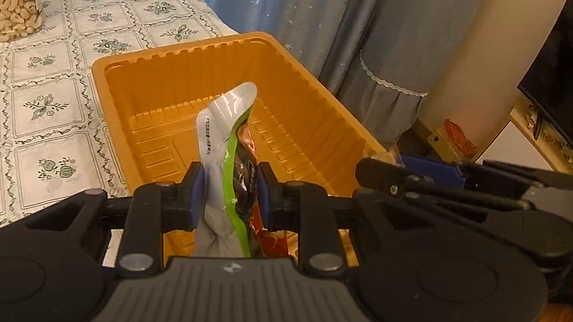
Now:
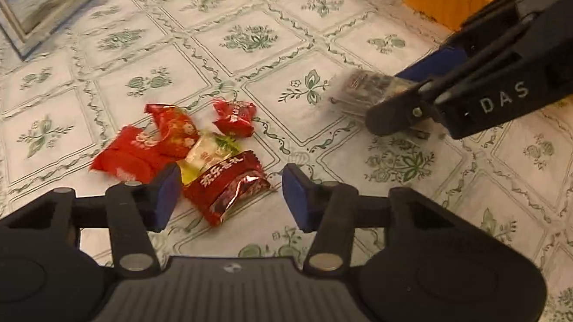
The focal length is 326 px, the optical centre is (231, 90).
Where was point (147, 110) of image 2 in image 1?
out of view
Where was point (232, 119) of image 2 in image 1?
out of view
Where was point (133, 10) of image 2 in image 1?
out of view
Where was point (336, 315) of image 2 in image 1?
on the gripper
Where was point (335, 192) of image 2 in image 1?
on the gripper
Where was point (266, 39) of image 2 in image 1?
out of view
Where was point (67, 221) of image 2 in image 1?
on the gripper
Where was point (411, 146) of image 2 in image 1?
out of view
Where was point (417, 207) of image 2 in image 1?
on the gripper
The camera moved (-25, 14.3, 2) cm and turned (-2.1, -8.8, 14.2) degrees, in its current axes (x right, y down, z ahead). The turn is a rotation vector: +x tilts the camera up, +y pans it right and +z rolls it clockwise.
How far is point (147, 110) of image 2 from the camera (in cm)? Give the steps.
Same point in image 1: out of view, so can't triangulate
Depth by eye ≈ 21.7 cm
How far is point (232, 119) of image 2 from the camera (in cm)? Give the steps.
Same point in image 1: out of view, so can't triangulate
Depth by eye ≈ 20.8 cm
